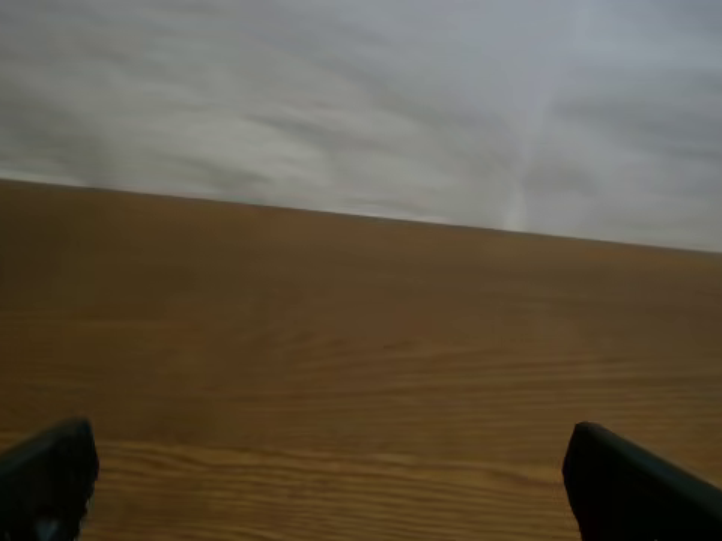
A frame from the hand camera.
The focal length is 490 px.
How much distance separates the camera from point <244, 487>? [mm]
about 279mm

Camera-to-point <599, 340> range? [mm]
about 472mm

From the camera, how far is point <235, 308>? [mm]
about 429mm

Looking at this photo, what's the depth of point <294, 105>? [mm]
about 575mm

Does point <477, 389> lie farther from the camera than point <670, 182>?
no

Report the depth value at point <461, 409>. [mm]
about 363mm

